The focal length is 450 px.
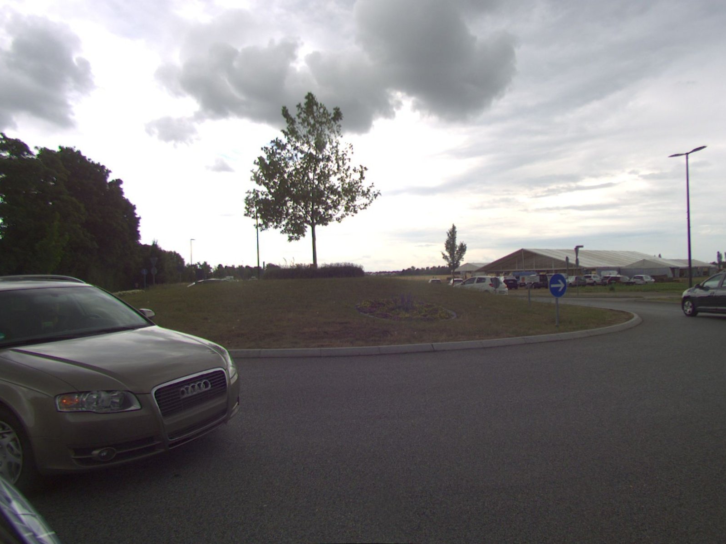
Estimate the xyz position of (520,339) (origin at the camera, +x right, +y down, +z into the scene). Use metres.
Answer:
(3.03, 1.26, 8.67)

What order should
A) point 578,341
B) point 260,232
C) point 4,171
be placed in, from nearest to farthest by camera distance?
point 578,341, point 260,232, point 4,171

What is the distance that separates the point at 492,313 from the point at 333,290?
16.3 ft

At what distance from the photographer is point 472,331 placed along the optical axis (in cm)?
970

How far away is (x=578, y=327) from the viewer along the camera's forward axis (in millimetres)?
10763

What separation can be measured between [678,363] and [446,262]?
3181 centimetres

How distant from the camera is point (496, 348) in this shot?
822 cm

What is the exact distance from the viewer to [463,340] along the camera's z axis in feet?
29.1

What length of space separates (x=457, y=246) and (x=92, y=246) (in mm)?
32581

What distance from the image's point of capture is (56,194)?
38.4m

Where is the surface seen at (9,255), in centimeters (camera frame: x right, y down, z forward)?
(-2570, -113, 3318)

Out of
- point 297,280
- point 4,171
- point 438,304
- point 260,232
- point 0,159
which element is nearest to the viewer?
point 438,304

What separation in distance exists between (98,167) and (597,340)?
49.9m

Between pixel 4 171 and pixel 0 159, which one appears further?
pixel 0 159

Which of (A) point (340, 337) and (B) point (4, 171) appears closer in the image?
(A) point (340, 337)

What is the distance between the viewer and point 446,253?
38.0m

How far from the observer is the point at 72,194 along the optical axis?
43672 millimetres

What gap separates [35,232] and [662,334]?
39957 millimetres

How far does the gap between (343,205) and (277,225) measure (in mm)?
2864

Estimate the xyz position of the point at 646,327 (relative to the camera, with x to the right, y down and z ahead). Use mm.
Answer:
(7136, 1370, 11300)

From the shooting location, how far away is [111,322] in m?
4.52

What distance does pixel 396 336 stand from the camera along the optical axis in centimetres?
924

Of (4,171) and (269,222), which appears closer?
(269,222)
